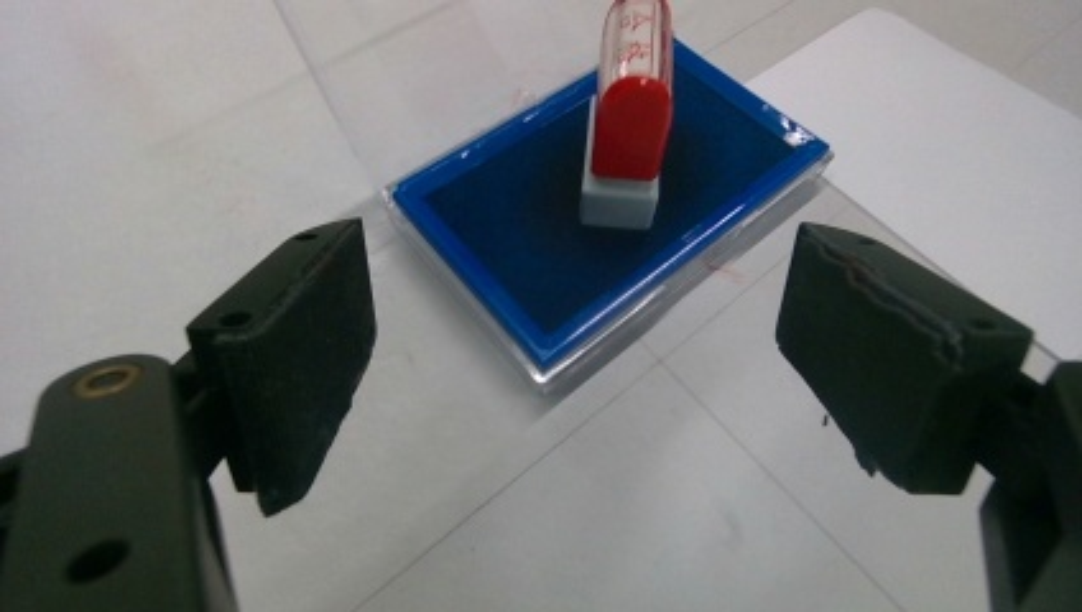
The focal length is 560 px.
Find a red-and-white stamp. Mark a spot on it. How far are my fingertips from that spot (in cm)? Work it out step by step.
Where the fingertips would meet: at (565, 282), depth ≈ 10.8 cm
Red-and-white stamp: at (626, 116), depth ≈ 14.3 cm
Forward = object depth − fingertip depth = 14.3 − 10.8 = 3.5 cm
Right of the fingertips ≈ 1.7 cm
Down from the fingertips ≈ -4.5 cm
Distance = √(forward² + right² + down²) = √(3.5² + 1.7² + (-4.5)²) = 5.9 cm
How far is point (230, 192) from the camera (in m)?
0.21
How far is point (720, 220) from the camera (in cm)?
18.2
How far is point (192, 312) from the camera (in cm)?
18.2
